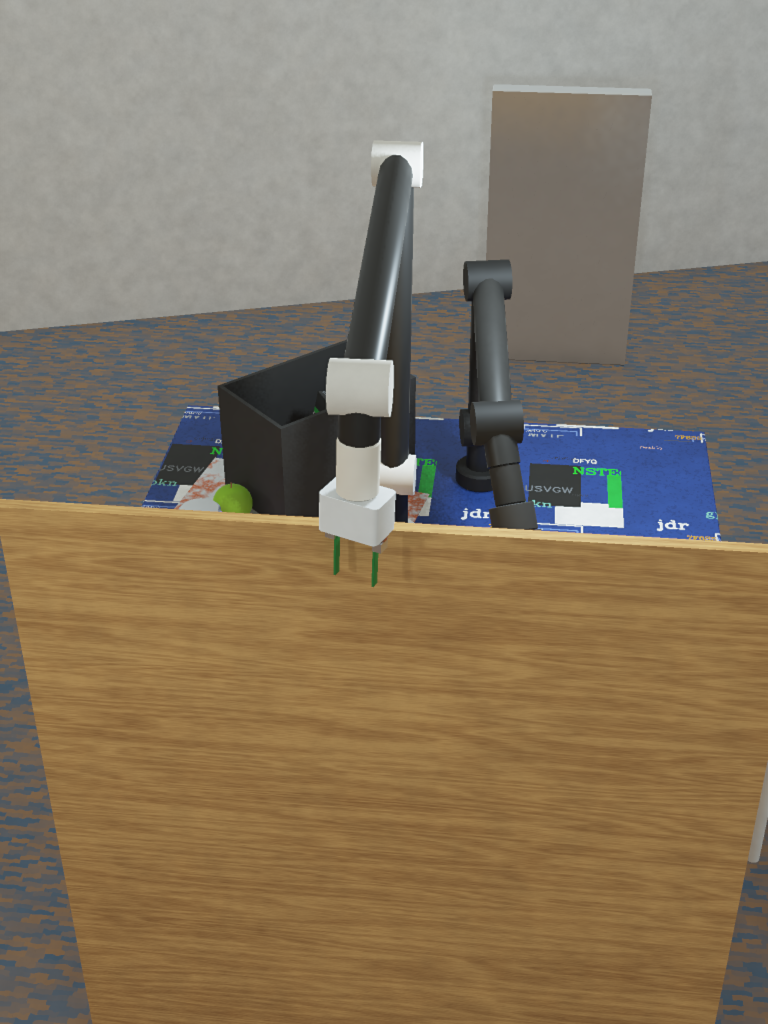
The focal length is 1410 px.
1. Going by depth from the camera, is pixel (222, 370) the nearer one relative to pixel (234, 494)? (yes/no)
no
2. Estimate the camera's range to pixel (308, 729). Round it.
2.1 meters
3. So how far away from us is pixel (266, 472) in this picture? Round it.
2.5 meters
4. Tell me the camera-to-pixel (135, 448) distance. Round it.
4.4 meters
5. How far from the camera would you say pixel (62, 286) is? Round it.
5.1 meters
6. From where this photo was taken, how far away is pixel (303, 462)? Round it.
2.5 meters
